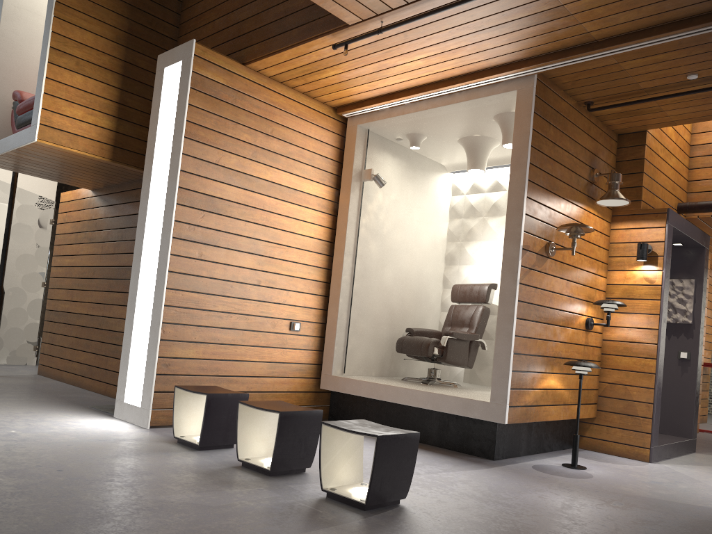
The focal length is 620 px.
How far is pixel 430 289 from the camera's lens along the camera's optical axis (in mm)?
6984

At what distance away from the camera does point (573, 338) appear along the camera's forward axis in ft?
17.8

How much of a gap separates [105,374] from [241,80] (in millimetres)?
3278

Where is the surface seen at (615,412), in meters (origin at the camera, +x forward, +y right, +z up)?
(5.77, 2.43, -1.08)

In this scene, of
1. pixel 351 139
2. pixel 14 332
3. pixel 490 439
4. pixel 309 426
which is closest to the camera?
pixel 309 426

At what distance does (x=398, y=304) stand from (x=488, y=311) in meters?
0.95

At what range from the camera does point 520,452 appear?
16.9 ft

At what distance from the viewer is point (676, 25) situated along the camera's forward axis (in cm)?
392

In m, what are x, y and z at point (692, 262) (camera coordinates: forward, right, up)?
(6.62, 3.61, 0.38)

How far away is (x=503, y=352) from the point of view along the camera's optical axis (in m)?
4.68

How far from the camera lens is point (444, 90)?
519cm

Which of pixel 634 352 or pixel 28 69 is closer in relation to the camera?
pixel 634 352

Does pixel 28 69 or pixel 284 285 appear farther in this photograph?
pixel 28 69

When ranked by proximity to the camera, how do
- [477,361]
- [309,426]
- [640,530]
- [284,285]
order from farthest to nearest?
[477,361]
[284,285]
[309,426]
[640,530]

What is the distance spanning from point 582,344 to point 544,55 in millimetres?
2539

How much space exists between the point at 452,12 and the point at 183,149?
2.26m

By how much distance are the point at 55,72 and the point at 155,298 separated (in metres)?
2.21

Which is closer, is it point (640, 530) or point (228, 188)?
point (640, 530)

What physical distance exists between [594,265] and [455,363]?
157 cm

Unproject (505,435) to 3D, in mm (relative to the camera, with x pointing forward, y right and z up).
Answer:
(4959, 1207, -1110)

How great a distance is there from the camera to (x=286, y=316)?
569cm

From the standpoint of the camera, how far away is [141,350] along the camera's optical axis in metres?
4.91

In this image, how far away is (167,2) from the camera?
6.00 m
